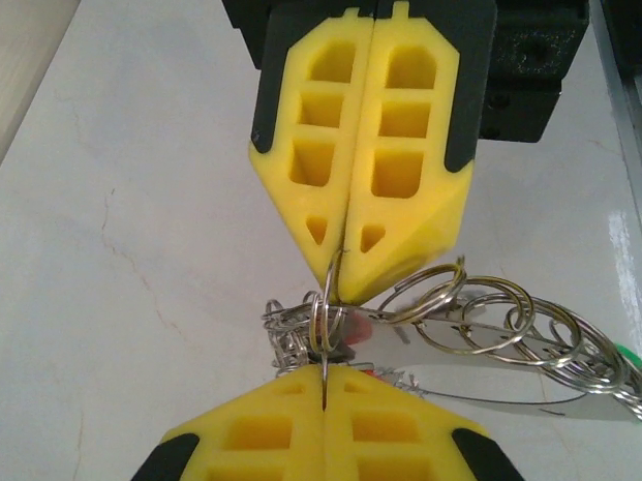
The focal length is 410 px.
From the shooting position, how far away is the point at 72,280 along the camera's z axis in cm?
41.3

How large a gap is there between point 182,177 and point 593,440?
15.64 inches

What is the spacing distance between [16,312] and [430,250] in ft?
1.576

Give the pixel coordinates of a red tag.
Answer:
(358, 326)

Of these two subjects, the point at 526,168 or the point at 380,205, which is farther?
the point at 526,168

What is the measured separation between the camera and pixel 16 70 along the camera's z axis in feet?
1.979

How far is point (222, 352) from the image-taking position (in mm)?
325

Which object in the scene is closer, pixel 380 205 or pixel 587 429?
pixel 380 205

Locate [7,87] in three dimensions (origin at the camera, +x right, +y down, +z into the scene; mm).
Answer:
(-463, -226, 592)

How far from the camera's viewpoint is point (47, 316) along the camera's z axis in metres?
0.405

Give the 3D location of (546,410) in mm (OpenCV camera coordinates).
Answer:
(134, 101, 240)

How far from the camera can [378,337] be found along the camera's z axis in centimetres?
28.9

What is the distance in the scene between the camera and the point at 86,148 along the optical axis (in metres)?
0.498

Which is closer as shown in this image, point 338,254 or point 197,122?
point 338,254

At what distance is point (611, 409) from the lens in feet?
0.756

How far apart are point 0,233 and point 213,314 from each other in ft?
1.110

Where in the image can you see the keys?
[292,332]

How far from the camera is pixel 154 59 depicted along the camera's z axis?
528mm

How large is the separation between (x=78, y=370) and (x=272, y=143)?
0.369 meters

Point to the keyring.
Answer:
(322, 323)
